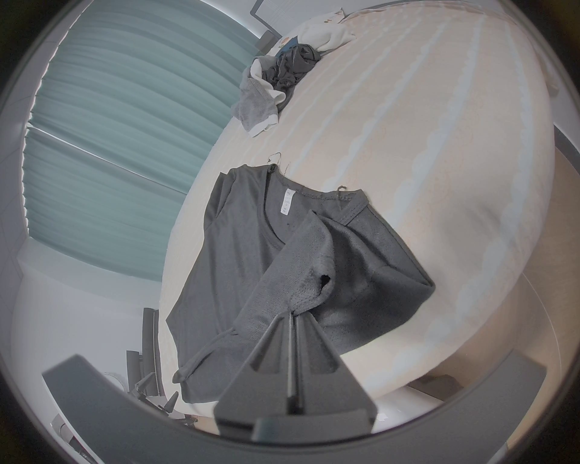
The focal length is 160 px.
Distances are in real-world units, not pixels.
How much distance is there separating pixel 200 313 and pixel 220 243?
160 mm

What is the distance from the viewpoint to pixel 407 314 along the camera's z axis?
3.04 inches

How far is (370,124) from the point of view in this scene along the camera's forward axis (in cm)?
14.0

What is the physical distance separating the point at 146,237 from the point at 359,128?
235.0 cm

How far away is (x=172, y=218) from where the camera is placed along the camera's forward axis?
1590 millimetres

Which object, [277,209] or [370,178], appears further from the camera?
[277,209]

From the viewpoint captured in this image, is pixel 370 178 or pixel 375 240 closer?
pixel 375 240

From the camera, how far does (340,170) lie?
0.153m

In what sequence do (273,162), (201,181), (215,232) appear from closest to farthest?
1. (273,162)
2. (215,232)
3. (201,181)

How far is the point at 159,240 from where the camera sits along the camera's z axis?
65.57 inches

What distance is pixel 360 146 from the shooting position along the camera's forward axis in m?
0.143

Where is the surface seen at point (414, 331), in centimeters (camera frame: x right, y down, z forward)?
(7.8, 6.3, 7.1)

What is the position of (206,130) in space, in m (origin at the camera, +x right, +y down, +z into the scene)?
(-0.799, -0.966, 1.224)

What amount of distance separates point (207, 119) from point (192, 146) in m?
0.297

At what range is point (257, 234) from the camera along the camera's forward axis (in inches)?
8.44

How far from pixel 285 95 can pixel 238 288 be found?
1.477 ft

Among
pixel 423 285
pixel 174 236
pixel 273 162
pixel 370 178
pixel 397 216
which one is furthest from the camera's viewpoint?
pixel 174 236

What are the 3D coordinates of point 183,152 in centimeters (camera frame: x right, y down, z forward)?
(-104.0, -77.2, 124.3)

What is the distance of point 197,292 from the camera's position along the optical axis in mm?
320

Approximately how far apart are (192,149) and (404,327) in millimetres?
1796

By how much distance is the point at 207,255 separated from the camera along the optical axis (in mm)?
319

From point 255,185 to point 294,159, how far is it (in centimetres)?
8.2

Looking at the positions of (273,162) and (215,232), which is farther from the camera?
(215,232)
